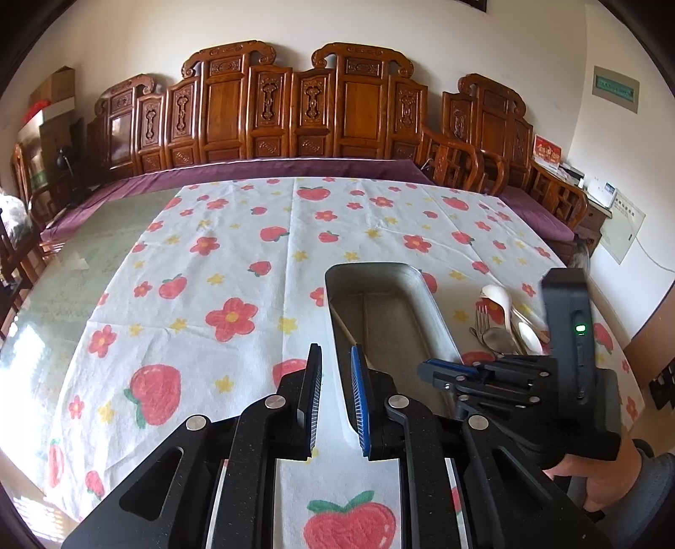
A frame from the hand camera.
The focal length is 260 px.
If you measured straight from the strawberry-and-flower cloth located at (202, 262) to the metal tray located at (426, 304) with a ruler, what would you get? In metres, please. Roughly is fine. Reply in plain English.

A straight line from the strawberry-and-flower cloth located at (202, 262) to the metal tray located at (426, 304) would be 0.34m long.

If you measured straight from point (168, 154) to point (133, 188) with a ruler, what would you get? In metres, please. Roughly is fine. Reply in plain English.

A straight line from point (168, 154) to point (133, 188) would be 0.29m long.

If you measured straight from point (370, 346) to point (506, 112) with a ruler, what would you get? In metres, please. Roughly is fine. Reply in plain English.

A straight line from point (370, 346) to point (506, 112) would be 1.69m long.

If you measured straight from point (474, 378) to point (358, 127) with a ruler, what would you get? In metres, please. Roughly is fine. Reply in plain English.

A straight line from point (474, 378) to point (358, 127) would be 1.29m long.

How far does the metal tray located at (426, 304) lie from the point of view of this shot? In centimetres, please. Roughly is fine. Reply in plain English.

The metal tray located at (426, 304) appears at a camera distance of 30cm.

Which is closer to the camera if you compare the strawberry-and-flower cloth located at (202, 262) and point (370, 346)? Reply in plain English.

Out of the strawberry-and-flower cloth located at (202, 262) and point (370, 346), closest to the camera is point (370, 346).

